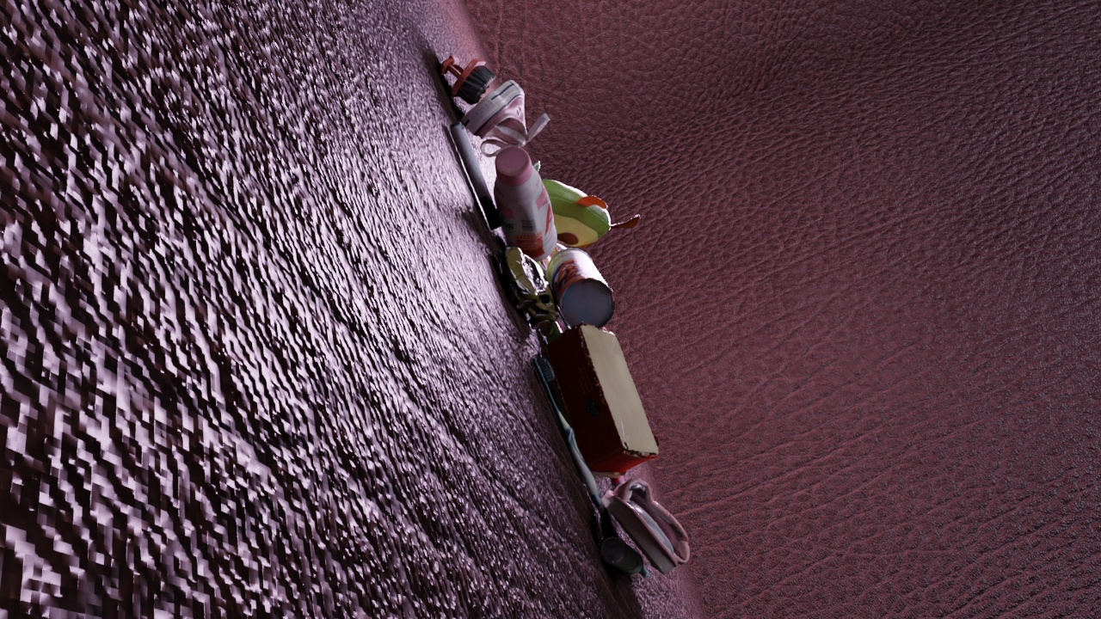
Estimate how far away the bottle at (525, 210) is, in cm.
94.6
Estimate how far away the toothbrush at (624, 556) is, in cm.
85.9
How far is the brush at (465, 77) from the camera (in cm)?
110.7
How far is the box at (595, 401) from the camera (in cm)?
91.5
